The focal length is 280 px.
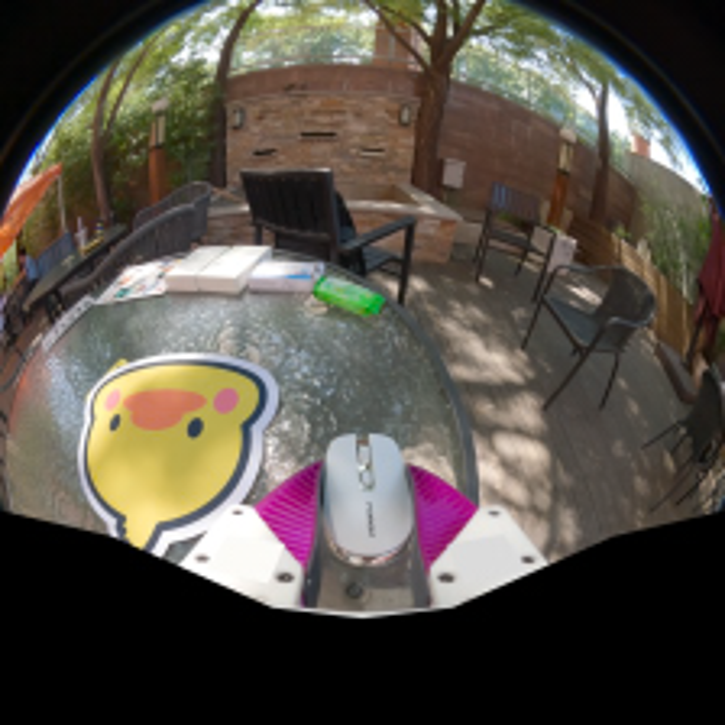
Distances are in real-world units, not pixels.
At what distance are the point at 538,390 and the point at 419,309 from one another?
0.871 metres

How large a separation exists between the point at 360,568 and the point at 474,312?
1842mm

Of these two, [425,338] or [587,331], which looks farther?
[587,331]

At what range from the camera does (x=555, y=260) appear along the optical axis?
2544 millimetres

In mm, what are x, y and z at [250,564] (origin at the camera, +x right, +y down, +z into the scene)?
(-36, 66, 68)

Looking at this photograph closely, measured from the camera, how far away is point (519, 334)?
1.637m

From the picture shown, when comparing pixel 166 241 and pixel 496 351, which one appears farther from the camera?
pixel 496 351

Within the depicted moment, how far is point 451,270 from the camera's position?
2231mm

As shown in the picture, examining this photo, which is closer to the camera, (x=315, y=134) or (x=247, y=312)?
(x=247, y=312)

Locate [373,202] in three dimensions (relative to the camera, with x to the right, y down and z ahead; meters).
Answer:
(0.090, -1.318, 2.081)

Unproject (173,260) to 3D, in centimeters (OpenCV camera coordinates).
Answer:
(-39.8, -21.2, 46.5)

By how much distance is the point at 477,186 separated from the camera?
356.4cm

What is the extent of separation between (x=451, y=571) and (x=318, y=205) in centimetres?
87.0

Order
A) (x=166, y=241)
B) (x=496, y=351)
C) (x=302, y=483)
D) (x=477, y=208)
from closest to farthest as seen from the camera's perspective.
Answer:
(x=302, y=483)
(x=166, y=241)
(x=496, y=351)
(x=477, y=208)

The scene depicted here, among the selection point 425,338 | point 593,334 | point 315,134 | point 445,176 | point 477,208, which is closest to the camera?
point 425,338

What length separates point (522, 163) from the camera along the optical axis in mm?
3193

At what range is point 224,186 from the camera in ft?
10.026

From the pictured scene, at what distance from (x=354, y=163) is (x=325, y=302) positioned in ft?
12.416

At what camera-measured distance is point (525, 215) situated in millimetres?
2032

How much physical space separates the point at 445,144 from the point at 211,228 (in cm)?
345.1

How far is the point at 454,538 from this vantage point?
0.280ft

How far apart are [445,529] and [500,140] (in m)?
5.034

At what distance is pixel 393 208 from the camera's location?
6.472 ft
